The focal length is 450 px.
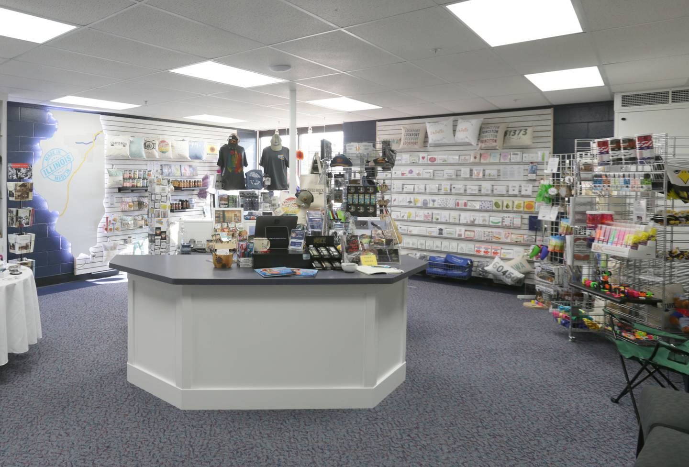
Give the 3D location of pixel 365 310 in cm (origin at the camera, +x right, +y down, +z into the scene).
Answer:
(15, 55, 322)

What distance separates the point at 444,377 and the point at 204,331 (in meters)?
2.04

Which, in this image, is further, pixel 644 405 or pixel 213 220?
pixel 213 220

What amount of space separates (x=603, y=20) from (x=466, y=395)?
3.02m

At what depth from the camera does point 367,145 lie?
13.1 ft

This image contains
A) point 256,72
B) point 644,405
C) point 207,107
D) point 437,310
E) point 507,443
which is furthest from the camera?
point 207,107

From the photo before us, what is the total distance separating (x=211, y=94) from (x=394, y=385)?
474 centimetres

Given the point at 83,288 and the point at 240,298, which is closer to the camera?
the point at 240,298

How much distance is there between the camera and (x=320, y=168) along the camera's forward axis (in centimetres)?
435

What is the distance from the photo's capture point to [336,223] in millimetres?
4008

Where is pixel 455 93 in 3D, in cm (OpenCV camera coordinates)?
(149, -189, 600)

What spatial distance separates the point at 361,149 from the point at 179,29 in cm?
178

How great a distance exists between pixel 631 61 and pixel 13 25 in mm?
5504

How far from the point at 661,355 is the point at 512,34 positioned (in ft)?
8.93

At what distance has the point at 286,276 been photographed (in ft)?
10.4

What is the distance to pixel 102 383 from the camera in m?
3.62

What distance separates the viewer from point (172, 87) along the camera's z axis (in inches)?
229

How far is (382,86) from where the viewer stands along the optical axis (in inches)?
222

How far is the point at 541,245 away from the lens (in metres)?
6.69

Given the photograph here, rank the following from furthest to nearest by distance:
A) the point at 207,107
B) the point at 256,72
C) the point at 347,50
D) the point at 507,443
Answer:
the point at 207,107 > the point at 256,72 > the point at 347,50 > the point at 507,443

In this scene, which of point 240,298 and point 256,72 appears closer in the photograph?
point 240,298

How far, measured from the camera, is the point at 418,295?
22.1 feet

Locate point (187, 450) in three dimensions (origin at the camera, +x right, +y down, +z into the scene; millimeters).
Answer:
(-954, 1317, 2701)
